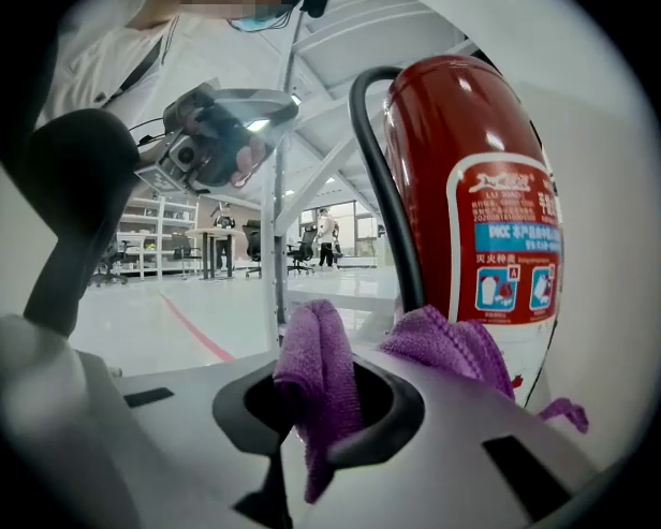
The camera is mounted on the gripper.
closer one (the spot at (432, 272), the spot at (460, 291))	The spot at (460, 291)
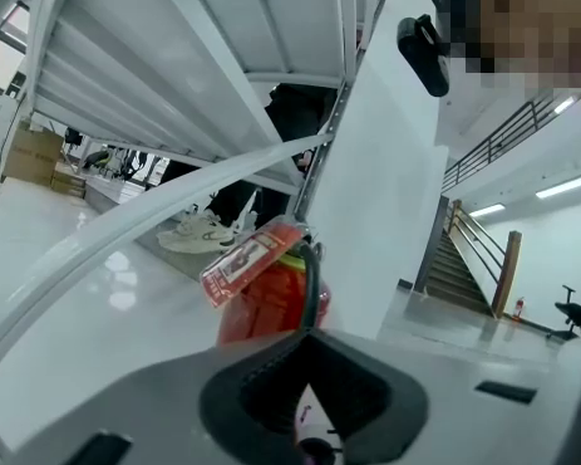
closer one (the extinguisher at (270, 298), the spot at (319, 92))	The extinguisher at (270, 298)
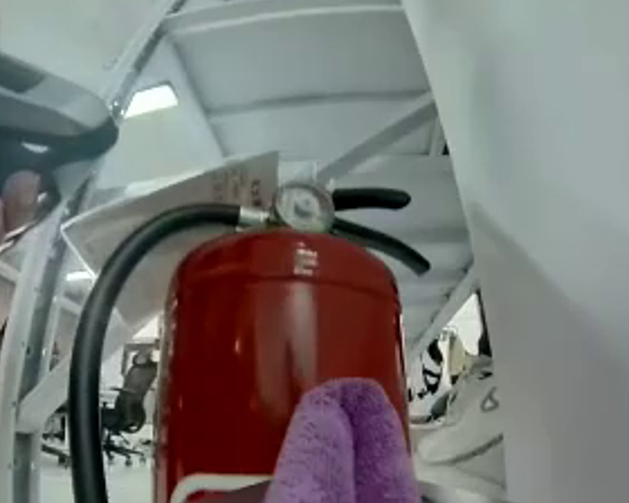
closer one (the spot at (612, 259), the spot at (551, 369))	The spot at (612, 259)
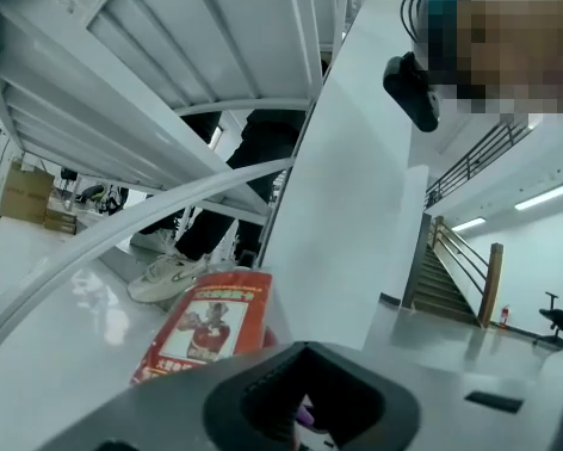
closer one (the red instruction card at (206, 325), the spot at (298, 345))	The spot at (298, 345)
